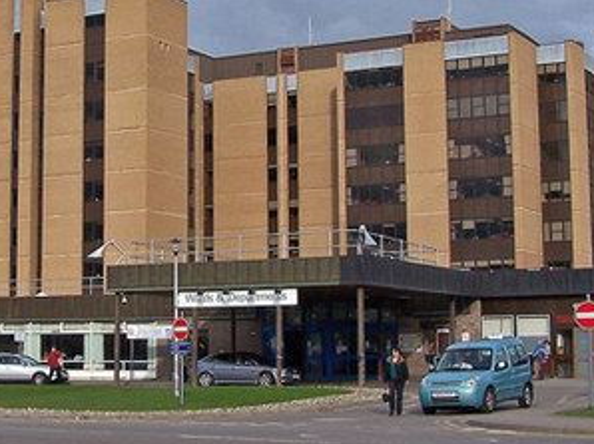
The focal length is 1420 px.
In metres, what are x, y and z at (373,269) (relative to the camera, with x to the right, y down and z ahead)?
(2.74, 1.72, 51.62)

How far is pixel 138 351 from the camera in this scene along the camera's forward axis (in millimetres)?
70272

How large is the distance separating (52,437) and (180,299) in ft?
77.5

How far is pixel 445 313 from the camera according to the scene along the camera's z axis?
65.3 m

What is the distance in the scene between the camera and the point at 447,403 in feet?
117

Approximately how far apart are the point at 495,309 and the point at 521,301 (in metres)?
1.24

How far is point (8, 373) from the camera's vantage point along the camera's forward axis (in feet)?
197

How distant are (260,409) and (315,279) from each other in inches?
447

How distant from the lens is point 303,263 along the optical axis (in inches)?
1990

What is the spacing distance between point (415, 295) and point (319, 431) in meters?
30.0

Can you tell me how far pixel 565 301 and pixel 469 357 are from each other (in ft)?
93.5

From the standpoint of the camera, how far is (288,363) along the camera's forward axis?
64.5 m

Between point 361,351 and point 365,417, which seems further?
point 361,351

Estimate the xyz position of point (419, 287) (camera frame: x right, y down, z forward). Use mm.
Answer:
(4817, 2591, 56851)

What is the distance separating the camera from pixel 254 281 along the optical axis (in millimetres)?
51383

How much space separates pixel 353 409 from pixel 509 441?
44.6ft

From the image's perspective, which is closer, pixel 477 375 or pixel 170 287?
pixel 477 375

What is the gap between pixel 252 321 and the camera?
2777 inches

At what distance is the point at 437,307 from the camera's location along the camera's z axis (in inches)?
2568

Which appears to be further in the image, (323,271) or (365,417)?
(323,271)

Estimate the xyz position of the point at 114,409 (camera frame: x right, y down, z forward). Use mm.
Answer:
(-4886, 5024, 37996)

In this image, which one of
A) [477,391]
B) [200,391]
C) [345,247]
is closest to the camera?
[477,391]

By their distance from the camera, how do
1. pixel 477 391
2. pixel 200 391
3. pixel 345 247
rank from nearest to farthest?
pixel 477 391 → pixel 200 391 → pixel 345 247
